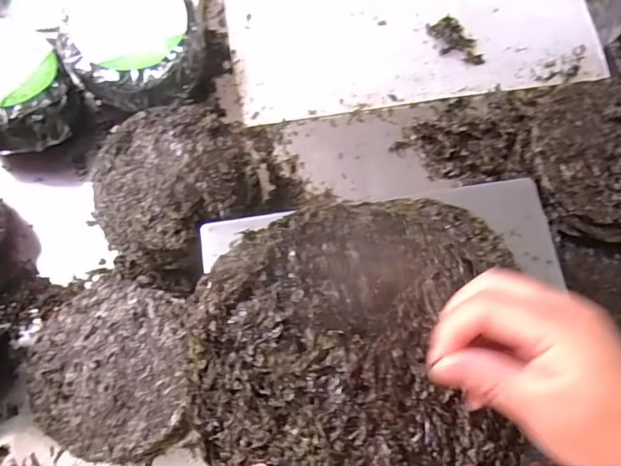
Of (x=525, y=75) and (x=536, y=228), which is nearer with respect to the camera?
(x=536, y=228)

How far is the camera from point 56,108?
65.4cm

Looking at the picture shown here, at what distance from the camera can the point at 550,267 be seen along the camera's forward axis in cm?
44.5

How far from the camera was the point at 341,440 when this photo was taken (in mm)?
249

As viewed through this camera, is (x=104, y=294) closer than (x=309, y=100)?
Yes

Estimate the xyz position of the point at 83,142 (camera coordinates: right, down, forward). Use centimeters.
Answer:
(-34.1, -13.4, 71.2)

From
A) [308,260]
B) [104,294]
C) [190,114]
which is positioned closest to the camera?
[308,260]

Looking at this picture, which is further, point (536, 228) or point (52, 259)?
point (52, 259)

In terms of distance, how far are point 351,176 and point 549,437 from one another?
518 millimetres

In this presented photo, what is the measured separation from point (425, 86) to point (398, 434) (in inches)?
23.20

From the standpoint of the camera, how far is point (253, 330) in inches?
10.40

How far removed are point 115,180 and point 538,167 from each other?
540 mm

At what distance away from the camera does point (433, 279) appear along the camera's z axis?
287mm

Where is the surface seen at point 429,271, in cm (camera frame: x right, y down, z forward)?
(7.3, 2.4, 28.8)

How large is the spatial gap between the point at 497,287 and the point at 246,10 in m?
0.703

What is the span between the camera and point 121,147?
2.000 feet

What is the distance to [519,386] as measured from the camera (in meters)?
0.214

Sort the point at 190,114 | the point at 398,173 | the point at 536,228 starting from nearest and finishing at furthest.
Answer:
the point at 536,228 < the point at 190,114 < the point at 398,173

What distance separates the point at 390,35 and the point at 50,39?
49.4 cm

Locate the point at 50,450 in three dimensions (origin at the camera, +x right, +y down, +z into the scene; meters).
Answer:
(-0.337, 0.282, 0.580)

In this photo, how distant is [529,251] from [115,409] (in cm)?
48.2

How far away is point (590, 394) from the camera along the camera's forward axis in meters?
0.202

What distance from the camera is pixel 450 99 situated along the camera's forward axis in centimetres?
72.2
